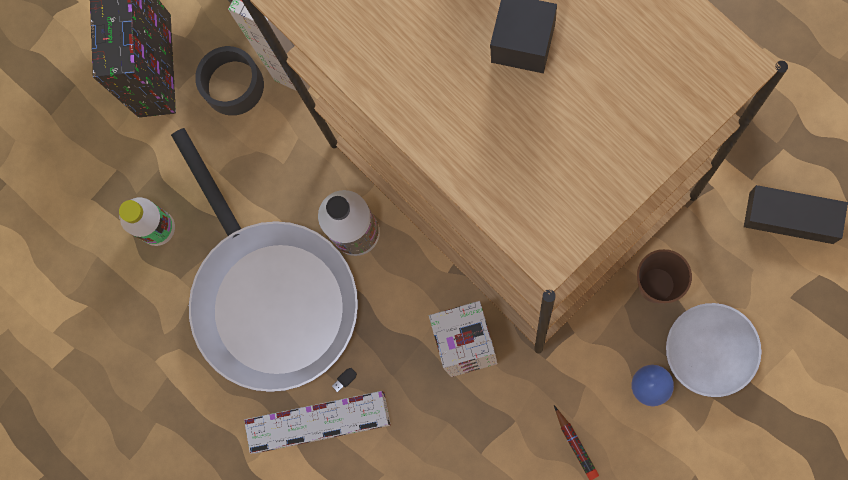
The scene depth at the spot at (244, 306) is 6 feet.
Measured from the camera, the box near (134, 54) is 5 feet away.
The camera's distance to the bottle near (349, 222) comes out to 5 feet.
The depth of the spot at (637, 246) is 6 feet.
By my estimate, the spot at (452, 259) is 6 feet from the camera.
